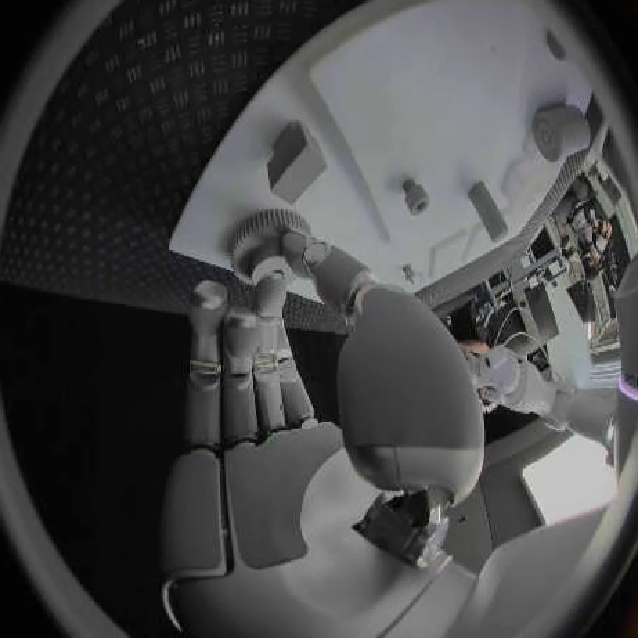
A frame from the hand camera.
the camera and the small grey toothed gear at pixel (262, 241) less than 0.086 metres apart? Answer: no
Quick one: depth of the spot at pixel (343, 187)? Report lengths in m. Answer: 0.105 metres
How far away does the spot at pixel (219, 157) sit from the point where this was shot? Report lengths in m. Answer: 0.067 metres
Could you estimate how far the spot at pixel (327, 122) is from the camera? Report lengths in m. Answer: 0.068 metres
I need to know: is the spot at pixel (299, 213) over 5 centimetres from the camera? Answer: yes
